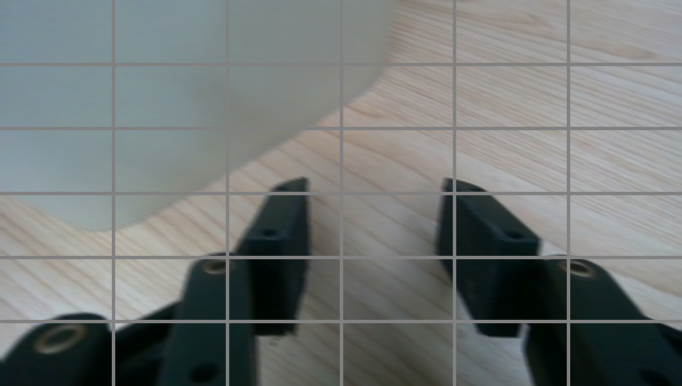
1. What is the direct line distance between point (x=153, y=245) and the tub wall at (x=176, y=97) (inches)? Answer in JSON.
{"value_in": 1.9}
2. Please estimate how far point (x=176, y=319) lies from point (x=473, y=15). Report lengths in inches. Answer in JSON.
{"value_in": 7.2}
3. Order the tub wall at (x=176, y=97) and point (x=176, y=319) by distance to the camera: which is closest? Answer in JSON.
{"value": "point (x=176, y=319)"}
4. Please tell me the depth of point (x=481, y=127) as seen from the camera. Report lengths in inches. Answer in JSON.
{"value_in": 5.3}
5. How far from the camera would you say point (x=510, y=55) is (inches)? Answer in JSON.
{"value_in": 6.1}
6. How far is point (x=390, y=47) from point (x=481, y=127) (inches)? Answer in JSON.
{"value_in": 2.3}
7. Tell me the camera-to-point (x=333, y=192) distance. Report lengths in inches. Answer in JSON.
{"value_in": 4.7}
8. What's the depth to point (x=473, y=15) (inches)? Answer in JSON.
{"value_in": 6.7}
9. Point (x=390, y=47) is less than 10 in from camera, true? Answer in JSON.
{"value": true}
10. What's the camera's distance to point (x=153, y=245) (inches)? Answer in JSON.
{"value_in": 4.3}
